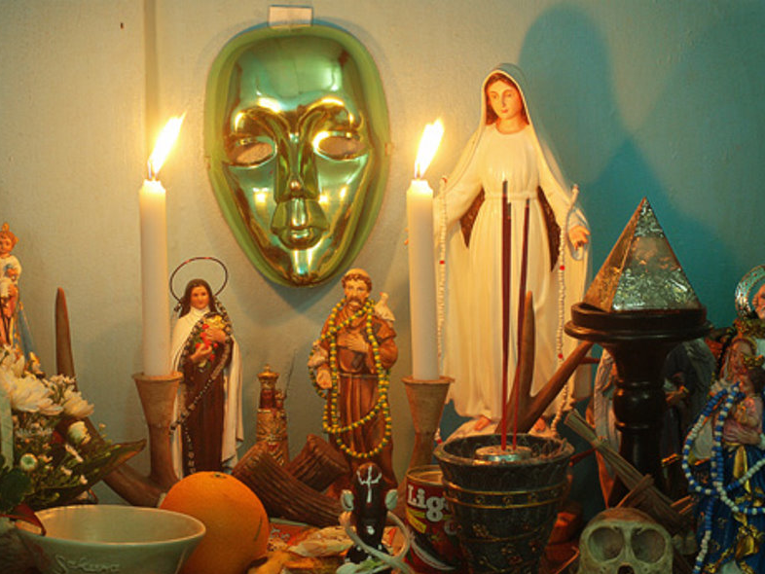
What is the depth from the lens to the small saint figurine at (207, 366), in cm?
163.2
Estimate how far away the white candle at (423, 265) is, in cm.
135.0
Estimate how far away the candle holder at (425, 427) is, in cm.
133.9
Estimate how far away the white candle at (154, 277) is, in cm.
137.6
